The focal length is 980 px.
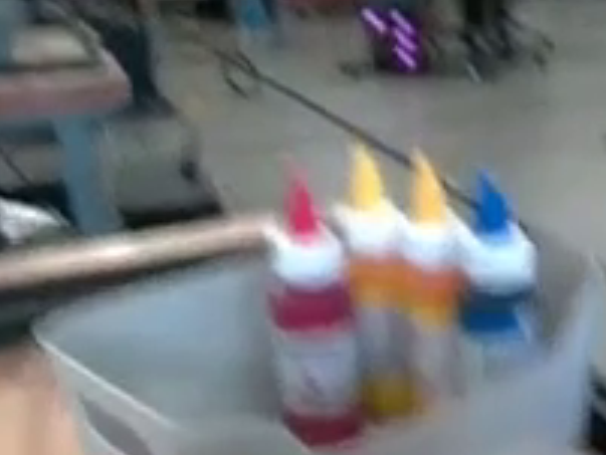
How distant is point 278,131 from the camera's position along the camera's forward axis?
475.8 cm

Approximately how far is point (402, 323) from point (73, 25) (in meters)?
2.12

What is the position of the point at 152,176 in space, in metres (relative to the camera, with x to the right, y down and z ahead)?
(-0.395, -0.131, 2.808)

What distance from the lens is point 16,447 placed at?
48.1cm

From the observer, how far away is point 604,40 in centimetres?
605.6

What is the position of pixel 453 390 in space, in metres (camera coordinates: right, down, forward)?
(0.064, 0.069, 0.408)

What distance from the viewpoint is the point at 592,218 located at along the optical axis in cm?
359.0

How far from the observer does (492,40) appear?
5887 mm

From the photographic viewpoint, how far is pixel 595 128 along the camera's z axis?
4.88m

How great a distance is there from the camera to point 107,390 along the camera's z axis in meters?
0.34

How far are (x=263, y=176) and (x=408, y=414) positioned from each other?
3.52 metres

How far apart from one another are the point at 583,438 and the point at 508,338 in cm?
6.5

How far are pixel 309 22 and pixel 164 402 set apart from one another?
551.9 cm

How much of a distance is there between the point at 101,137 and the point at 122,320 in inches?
63.31

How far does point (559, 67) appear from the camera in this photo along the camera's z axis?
5796 millimetres

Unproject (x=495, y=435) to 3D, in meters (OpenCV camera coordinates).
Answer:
(0.074, 0.079, 0.361)

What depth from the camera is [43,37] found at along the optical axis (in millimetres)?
2337
